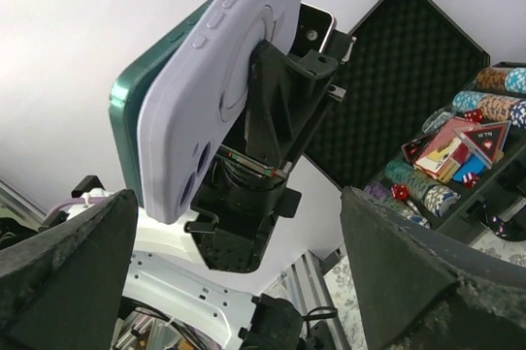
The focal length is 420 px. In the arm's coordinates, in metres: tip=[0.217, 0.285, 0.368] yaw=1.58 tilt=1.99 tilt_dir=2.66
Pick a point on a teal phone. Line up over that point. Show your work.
Teal phone: at (131, 84)
Going straight down, the gripper lands at: (237, 196)
Error right in the picture ≈ 0.008 m (measured parallel to the ground, though from here the point appears left of the landing spot)
Error up in the picture ≈ -0.010 m (measured parallel to the ground, though from here the point appears above the landing spot)
Picture right, in the arm's axes = (cos(yaw), sin(yaw)) = (cos(1.58), sin(1.58)) = (-0.009, 1.000)
Picture up, in the arm's axes = (-sin(yaw), cos(yaw)) = (-1.000, -0.009)
Move = error right × picture right + error up × picture up = 0.008 × (-0.009, 1.000) + (-0.010) × (-1.000, -0.009) = (0.010, 0.008) m
Goal = tip + move = (0.217, 0.285) + (0.010, 0.008) = (0.227, 0.293) m
Length of the move = √(0.010² + 0.008²) = 0.013 m
Already lined up (within 0.02 m)? 0.013 < 0.02, so yes
